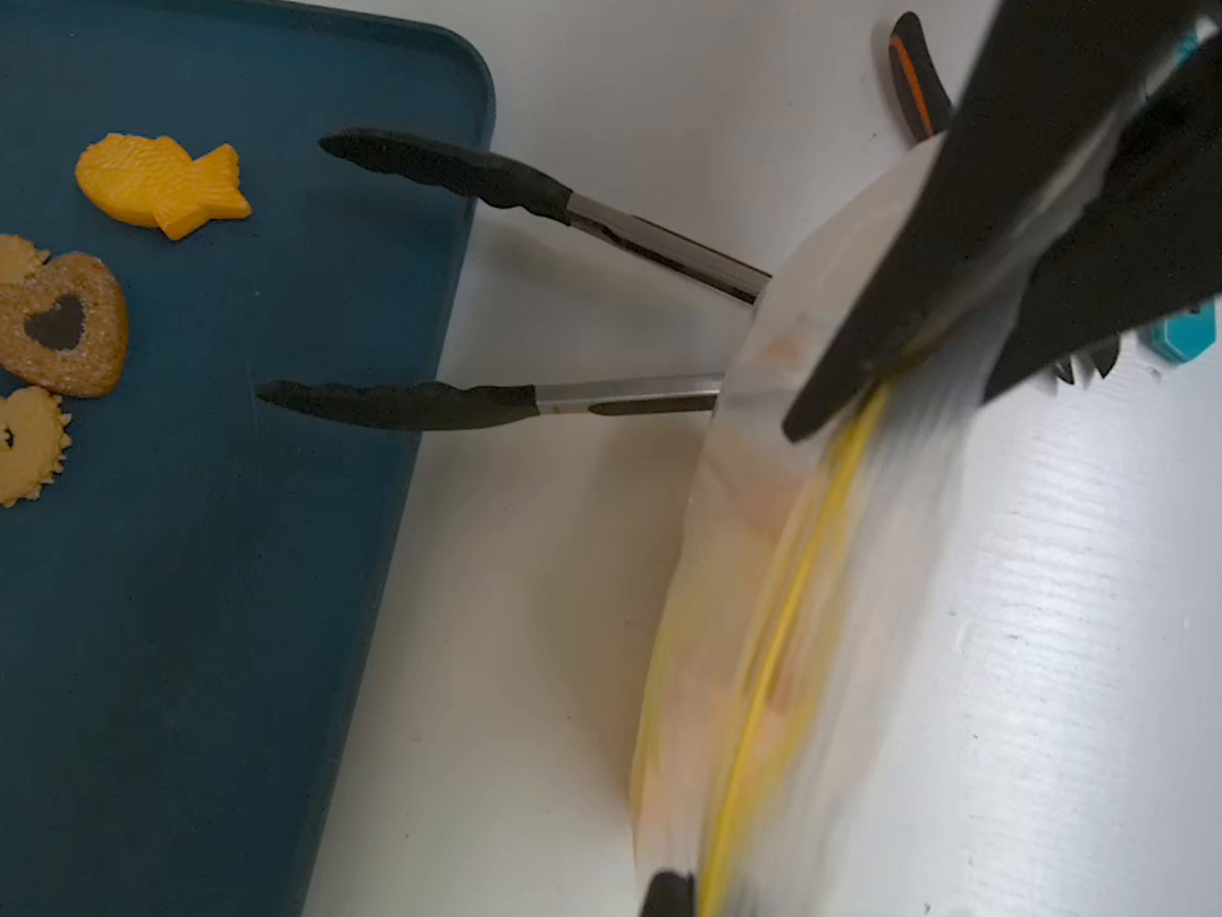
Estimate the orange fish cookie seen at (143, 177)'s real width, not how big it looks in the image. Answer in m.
Around 0.035 m
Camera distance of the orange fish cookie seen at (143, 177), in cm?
Around 29.0 cm
